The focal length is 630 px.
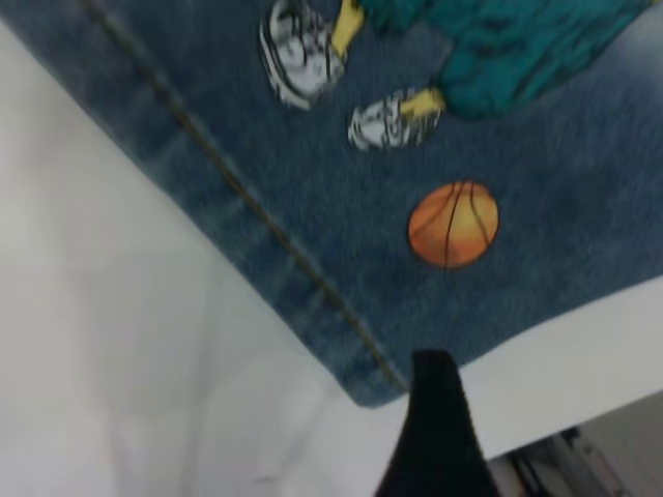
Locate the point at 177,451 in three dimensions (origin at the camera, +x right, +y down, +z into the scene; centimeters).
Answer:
(-5.6, 6.9, 22.3)

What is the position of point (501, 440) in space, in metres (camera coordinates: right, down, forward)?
(0.066, 0.075, 0.259)

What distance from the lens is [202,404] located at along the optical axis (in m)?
0.215

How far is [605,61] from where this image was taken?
188mm

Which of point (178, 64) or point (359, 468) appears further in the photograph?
point (359, 468)

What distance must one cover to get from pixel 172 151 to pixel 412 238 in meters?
0.079

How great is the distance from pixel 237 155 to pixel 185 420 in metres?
0.096

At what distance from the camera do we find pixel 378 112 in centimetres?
18.0

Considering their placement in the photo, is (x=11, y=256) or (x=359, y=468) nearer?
(x=11, y=256)

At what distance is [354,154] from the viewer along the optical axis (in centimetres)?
18.5

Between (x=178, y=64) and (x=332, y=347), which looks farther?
(x=332, y=347)

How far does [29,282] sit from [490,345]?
15.4 cm

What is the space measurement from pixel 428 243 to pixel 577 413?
11.3cm

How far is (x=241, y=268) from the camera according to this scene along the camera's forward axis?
0.194 m

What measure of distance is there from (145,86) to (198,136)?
1.8 centimetres

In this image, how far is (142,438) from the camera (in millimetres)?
216

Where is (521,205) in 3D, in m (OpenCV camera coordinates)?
(0.059, -0.016, 0.206)

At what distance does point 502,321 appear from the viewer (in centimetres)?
22.9

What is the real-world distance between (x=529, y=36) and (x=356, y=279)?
0.088 m

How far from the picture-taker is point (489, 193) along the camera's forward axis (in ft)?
0.661

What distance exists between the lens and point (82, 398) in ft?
0.667
